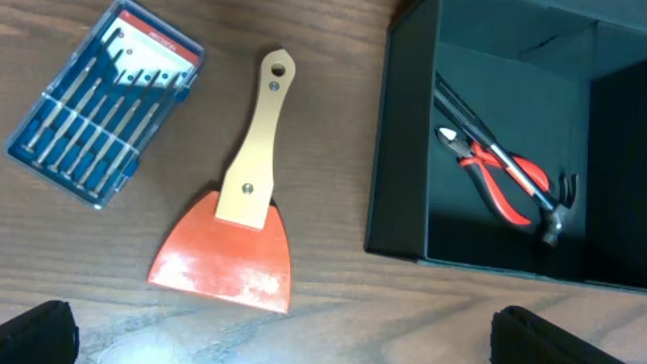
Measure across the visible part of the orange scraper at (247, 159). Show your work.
Actual size ≈ 17.5 cm
Endpoints: (217, 297), (272, 51)
Size in the image = √((272 − 217)² + (297 − 51)²) = 252 px
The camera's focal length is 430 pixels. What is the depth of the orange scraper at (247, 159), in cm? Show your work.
Distance = focal length × actual size / size in the image = 430 × 17.5 / 252 = 29.9 cm
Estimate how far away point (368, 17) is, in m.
0.343
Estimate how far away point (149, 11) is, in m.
0.306
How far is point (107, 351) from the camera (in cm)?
27.6
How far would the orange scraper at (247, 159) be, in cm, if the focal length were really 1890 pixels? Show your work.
Distance = focal length × actual size / size in the image = 1890 × 17.5 / 252 = 131.2 cm
